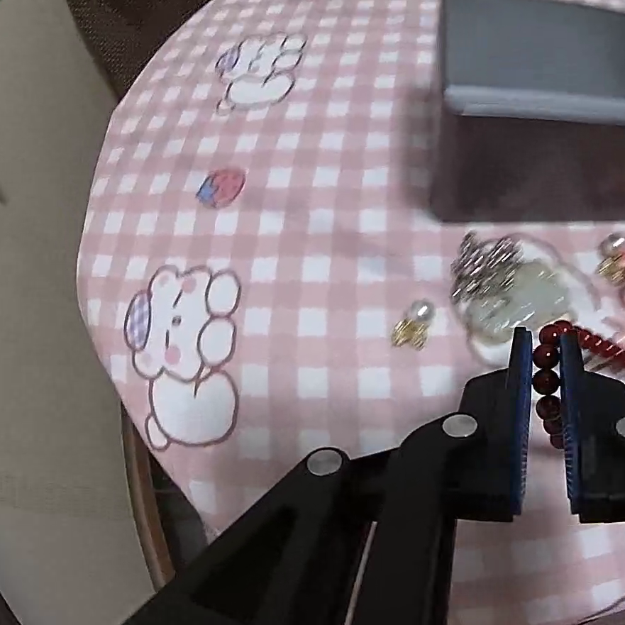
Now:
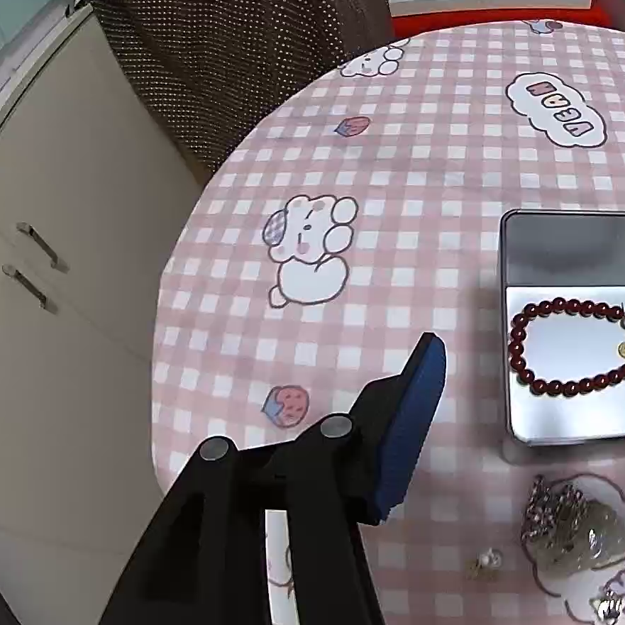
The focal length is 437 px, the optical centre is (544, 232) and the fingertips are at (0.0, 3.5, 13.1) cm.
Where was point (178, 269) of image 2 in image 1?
[130, 104]
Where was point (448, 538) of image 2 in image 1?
[374, 299]
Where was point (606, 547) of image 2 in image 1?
[545, 306]
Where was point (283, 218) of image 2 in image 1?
[236, 51]
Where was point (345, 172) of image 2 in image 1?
[295, 20]
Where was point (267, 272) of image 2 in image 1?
[217, 89]
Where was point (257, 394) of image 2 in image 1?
[193, 182]
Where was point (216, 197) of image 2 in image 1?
[173, 48]
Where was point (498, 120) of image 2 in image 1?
out of view
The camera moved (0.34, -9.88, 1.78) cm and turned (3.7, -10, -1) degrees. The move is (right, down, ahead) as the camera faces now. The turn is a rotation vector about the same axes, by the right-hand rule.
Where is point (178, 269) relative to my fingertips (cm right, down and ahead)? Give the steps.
Same point in image 1: (130, 104)
Lens distortion: too large to triangulate
Estimated depth ≈ 20.5 cm
Right of the camera ≈ -23.5 cm
Down from the camera ≈ 2.4 cm
Offset = (right, down, depth) - fingertips = (-23.5, 2.4, 20.5) - (0.0, 3.5, 13.1) = (-23.5, -1.1, 7.4) cm
Between the fingers? no
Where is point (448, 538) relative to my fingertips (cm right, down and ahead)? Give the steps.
Same point in image 1: (374, 299)
Lens distortion: too large to triangulate
Estimated depth ≈ 15.5 cm
Right of the camera ≈ -4.3 cm
Down from the camera ≈ 13.6 cm
Offset = (right, down, depth) - fingertips = (-4.3, 13.6, 15.5) - (0.0, 3.5, 13.1) = (-4.3, 10.1, 2.4) cm
Between the fingers? no
